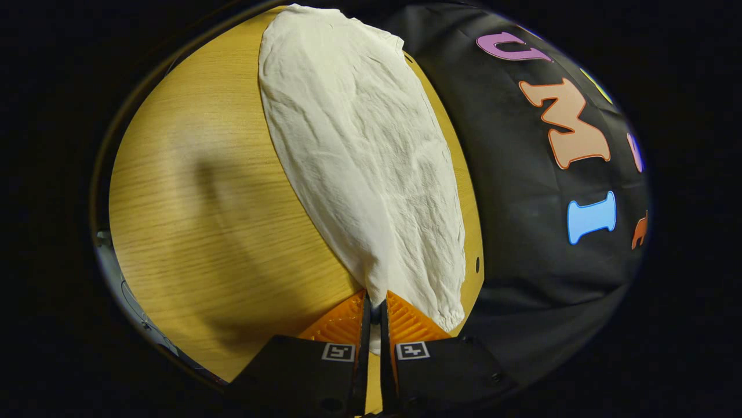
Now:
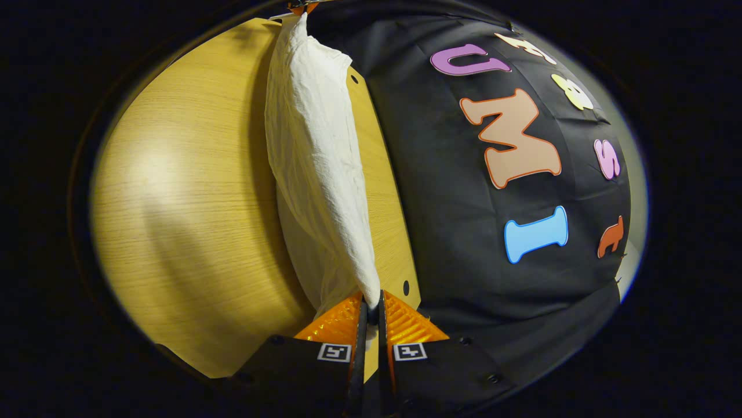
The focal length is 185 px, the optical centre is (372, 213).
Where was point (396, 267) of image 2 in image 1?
[473, 243]
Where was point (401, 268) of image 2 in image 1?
[475, 244]
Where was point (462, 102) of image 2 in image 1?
[521, 85]
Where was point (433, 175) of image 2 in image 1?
[502, 153]
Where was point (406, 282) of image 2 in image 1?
[477, 259]
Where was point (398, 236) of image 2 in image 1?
[474, 213]
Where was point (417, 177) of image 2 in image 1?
[487, 155]
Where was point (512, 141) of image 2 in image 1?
[570, 125]
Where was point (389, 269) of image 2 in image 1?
[469, 244]
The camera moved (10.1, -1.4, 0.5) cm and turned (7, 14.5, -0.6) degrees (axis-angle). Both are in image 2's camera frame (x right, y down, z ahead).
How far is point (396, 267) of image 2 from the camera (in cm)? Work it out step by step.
In image 1: (473, 243)
Lens distortion: too large to triangulate
Depth by eye ≈ 53.4 cm
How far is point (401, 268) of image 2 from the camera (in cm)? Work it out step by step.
In image 1: (475, 244)
Lens distortion: too large to triangulate
Depth by eye ≈ 56.6 cm
